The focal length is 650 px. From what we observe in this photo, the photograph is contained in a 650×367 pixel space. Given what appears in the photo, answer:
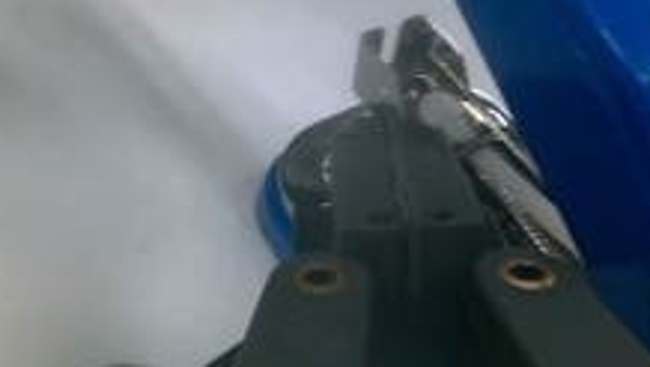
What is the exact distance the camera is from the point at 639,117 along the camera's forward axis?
7.4 cm

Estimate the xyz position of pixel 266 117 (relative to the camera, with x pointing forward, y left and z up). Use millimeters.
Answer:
(157, 14, 16)

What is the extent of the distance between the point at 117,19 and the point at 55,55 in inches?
0.80

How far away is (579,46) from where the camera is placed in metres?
0.076

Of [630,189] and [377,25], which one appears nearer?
[630,189]

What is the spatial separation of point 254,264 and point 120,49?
0.246ft

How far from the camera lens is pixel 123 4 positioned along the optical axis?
180mm

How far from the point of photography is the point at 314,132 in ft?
0.422

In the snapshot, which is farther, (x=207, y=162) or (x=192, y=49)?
(x=192, y=49)

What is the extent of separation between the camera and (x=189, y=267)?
0.132 m

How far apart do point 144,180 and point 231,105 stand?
0.029m

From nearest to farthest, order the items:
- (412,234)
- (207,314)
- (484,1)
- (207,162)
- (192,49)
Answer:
1. (412,234)
2. (484,1)
3. (207,314)
4. (207,162)
5. (192,49)

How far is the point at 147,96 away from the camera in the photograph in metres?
0.159

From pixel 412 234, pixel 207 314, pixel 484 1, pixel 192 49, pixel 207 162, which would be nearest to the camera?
pixel 412 234

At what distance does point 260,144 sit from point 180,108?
23mm

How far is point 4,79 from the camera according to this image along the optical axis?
160 mm

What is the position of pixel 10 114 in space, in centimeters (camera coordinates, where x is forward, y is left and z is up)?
(15.3, 7.5, 1.6)

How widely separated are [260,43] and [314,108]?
28mm

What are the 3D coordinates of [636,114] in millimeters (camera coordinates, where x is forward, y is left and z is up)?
(74, -36, 8)

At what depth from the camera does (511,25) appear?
84 mm

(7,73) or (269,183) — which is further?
(7,73)

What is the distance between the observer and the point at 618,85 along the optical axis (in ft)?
0.242
